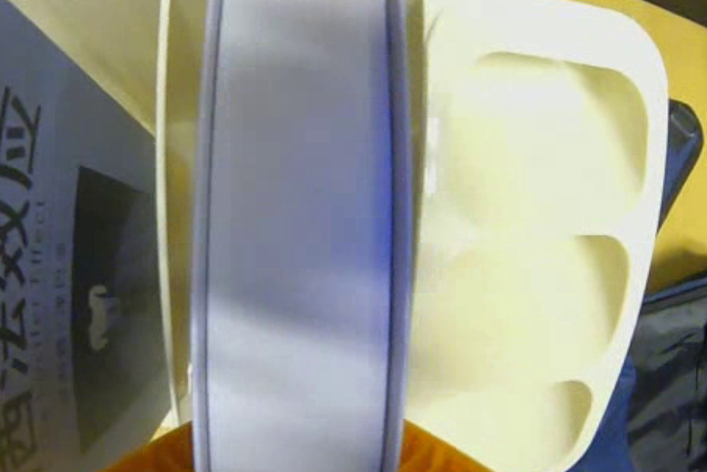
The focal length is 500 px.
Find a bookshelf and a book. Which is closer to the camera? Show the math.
Bookshelf: pixel (543, 268), depth ≈ 14.8 cm
Book: pixel (295, 300), depth ≈ 9.2 cm
Comparison: 9.2 < 14.8
Closer: book
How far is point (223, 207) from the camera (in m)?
0.09
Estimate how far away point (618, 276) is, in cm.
14.4
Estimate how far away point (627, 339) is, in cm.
14.7
